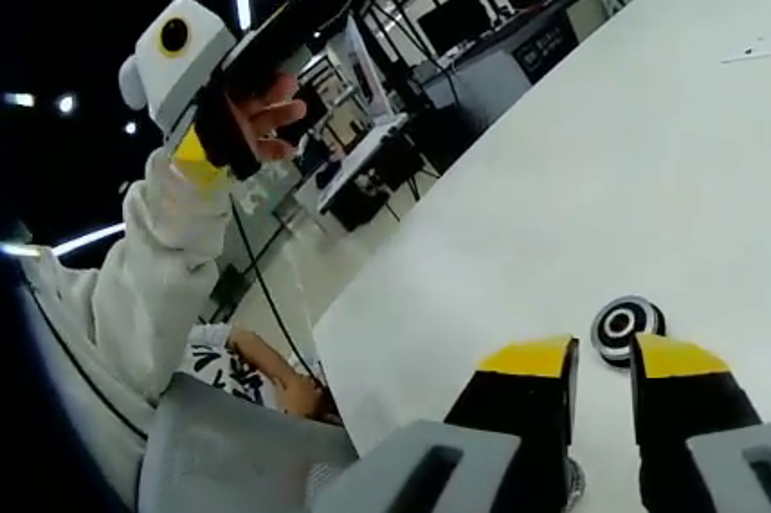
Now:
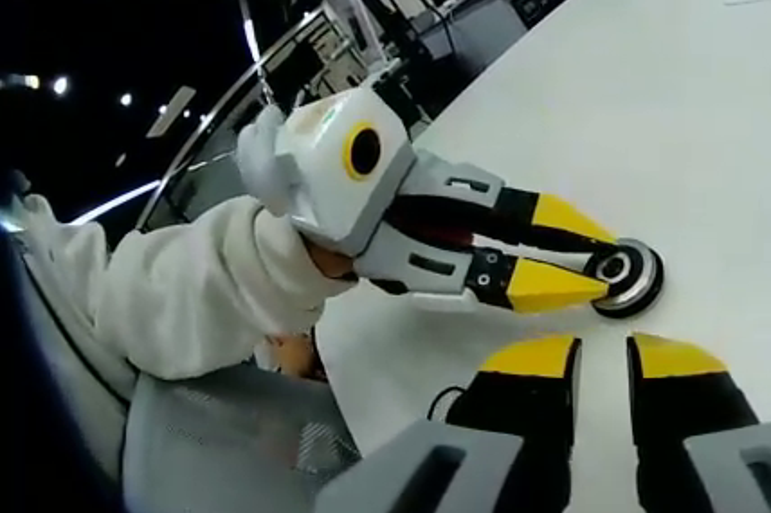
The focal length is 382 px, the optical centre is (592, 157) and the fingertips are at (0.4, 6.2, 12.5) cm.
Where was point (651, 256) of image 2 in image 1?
[653, 311]
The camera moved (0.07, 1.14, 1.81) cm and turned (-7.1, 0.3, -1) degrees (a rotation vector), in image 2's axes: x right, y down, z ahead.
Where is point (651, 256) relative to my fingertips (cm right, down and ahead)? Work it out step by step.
Match in image 1: (653, 311)
Lens distortion: small
With the camera's turn undone = (653, 311) rotated by (7.1, -0.3, 1) degrees = (646, 259)
Parallax in x = 646 - 651 = -5 px, too small to triangulate
Depth by eye ~ 18.8 cm
Right of the camera ~ 3.0 cm
Down from the camera ~ 5.0 cm
From the fingertips = (right, down, depth) - fingertips = (3.0, 5.0, 18.8) - (0.4, 6.2, 12.5) = (2.6, -1.2, 6.3) cm
If I closed now, would that point be between the fingertips? no
